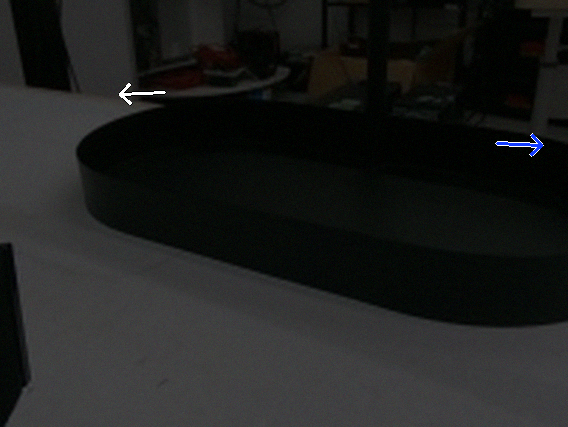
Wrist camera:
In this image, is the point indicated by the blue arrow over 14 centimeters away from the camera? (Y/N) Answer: Y
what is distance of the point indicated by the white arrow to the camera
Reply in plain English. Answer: The photo places the point indicated by the white arrow at a depth of 257.7 centimeters.
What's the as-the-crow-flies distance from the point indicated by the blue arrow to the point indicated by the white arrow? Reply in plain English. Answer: Between the point indicated by the blue arrow and the point indicated by the white arrow, the distance is 243.6 centimeters.
